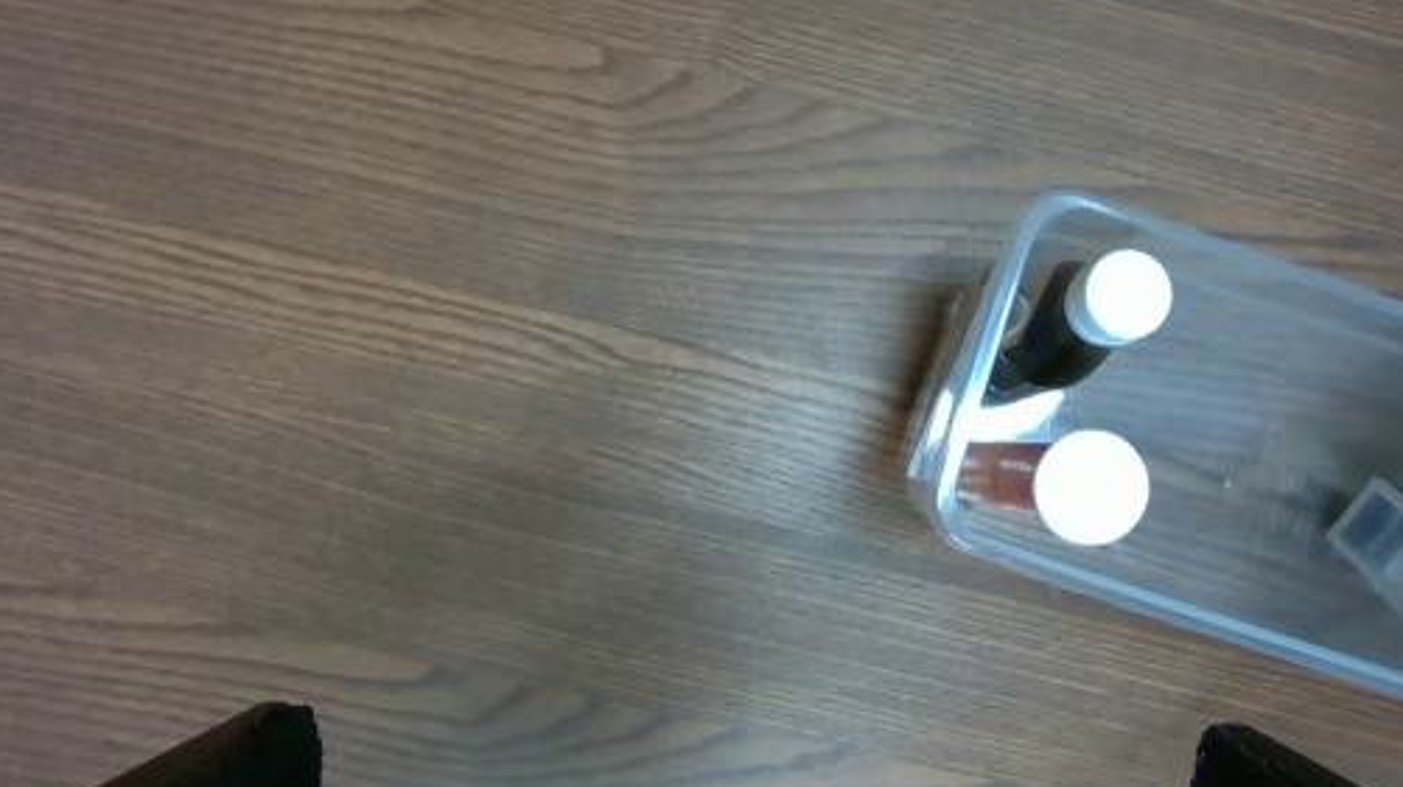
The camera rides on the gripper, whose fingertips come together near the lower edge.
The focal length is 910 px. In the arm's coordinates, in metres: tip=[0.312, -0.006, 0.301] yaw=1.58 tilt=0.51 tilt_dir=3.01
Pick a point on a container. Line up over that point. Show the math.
Container: pixel (1303, 390)
Where the gripper would land: (693, 543)
Error right in the image: about 0.284 m
Error up in the image: about 0.073 m
Image right, in the arm's axes = (cos(yaw), sin(yaw)) = (cos(1.58), sin(1.58)) = (-0.009, 1.000)
Image up, in the arm's axes = (-sin(yaw), cos(yaw)) = (-1.000, -0.009)
Move = error right * image right + error up * image up = 0.284 * (-0.009, 1.000) + 0.073 * (-1.000, -0.009) = (-0.076, 0.283) m
Target = tip + move = (0.312, -0.006) + (-0.076, 0.283) = (0.236, 0.277) m
Length of the move = sqrt((-0.076)^2 + 0.283^2) = 0.293 m
Lined up already (within 0.02 m)? 0.293 >= 0.02, so no
